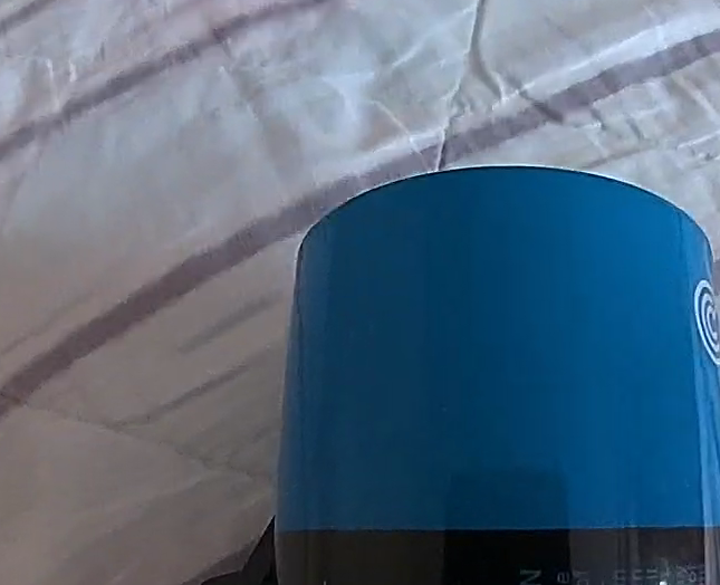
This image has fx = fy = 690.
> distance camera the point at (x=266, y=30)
183 millimetres
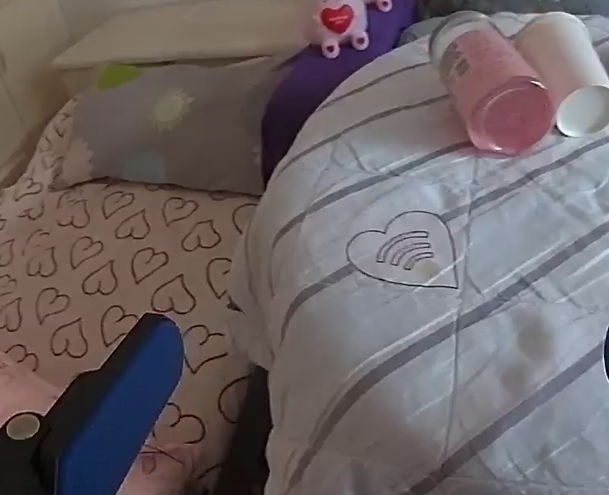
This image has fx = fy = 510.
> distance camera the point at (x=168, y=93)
1130 millimetres
